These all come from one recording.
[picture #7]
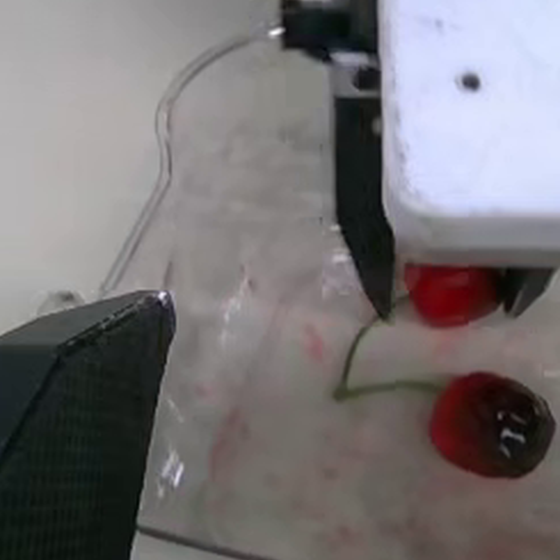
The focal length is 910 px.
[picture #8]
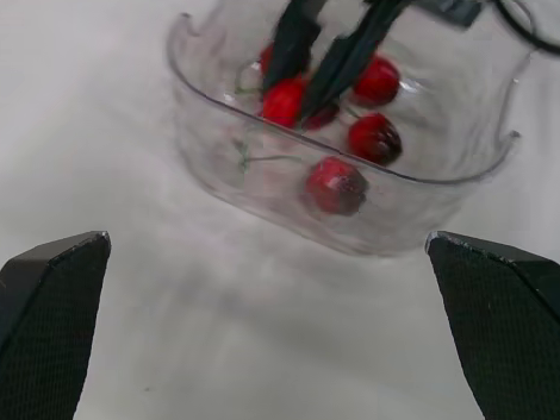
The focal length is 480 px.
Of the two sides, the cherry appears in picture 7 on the right.
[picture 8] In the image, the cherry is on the right.
